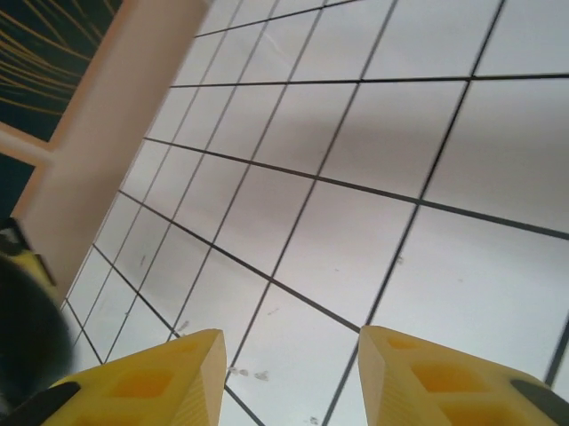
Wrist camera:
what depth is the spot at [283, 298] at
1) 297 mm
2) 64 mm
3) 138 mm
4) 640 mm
1

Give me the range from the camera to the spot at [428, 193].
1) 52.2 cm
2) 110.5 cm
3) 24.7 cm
3

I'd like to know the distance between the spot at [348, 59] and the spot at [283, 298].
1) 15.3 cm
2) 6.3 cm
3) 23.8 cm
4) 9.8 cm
3

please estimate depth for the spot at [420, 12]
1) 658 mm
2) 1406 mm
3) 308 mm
3

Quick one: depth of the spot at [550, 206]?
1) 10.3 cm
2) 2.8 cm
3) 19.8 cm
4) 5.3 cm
3

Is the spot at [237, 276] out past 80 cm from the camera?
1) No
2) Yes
1

